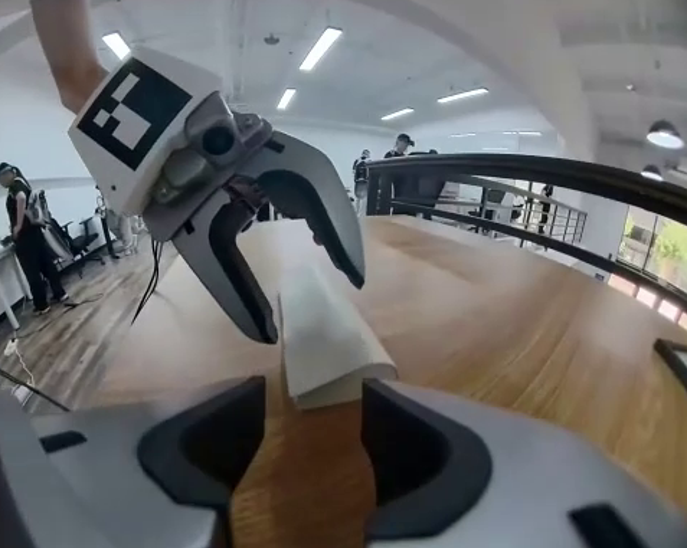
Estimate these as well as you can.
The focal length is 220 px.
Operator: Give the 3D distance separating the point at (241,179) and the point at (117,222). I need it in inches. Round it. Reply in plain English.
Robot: The distance from the point at (241,179) to the point at (117,222) is 154in.
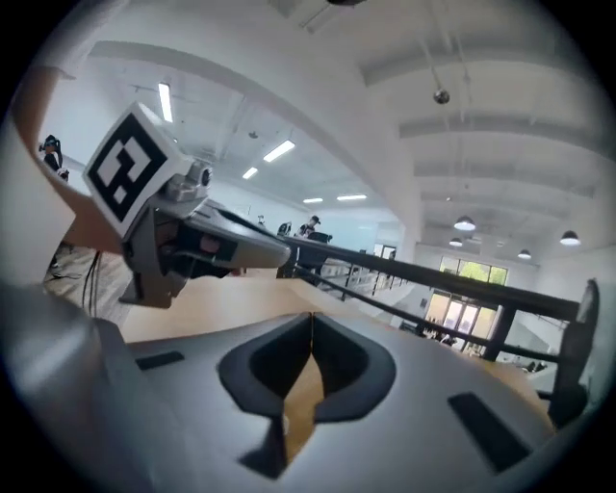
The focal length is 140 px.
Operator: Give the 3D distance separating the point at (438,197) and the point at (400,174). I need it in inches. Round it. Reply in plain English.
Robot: The distance from the point at (438,197) to the point at (400,174) is 94in.
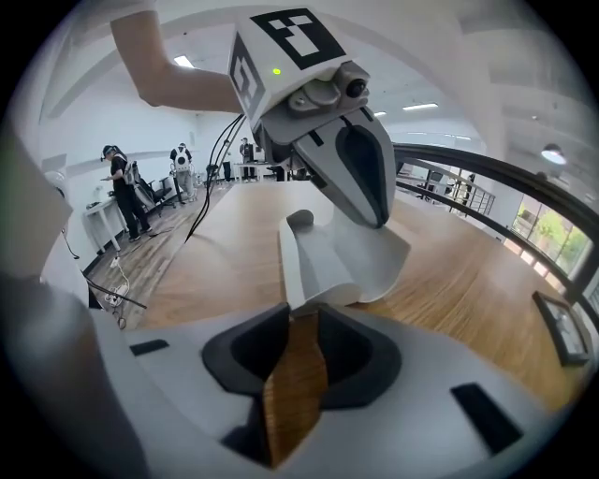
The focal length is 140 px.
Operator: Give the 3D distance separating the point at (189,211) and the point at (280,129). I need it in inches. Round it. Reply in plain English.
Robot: The distance from the point at (189,211) to the point at (280,129) is 127in.
